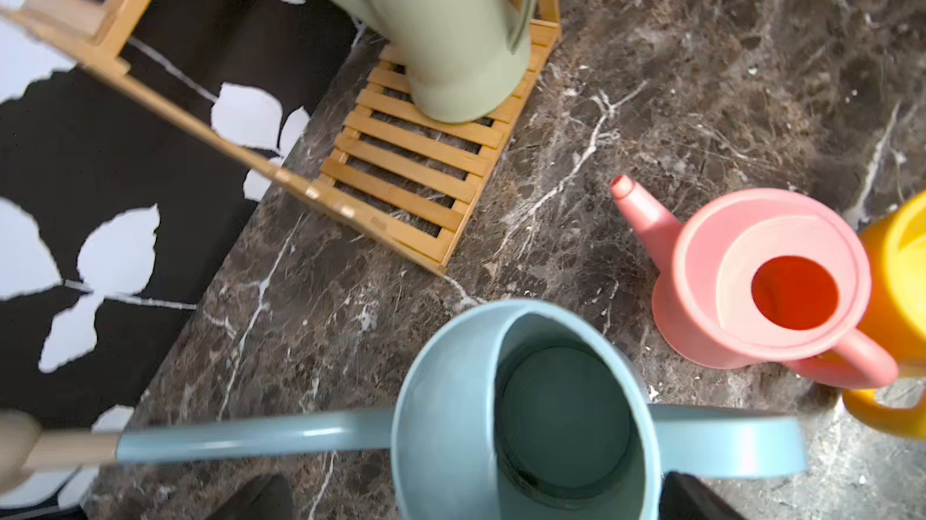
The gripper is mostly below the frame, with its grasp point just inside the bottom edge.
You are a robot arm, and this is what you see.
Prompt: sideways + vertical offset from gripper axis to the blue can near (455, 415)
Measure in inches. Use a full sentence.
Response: The alignment correction needed for the blue can near (455, 415) in the gripper's own frame is 0.3 inches to the left and 1.2 inches down.

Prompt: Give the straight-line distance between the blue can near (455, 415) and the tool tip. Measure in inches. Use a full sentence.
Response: From the end effector fingertips to the blue can near (455, 415) it is 2.4 inches.

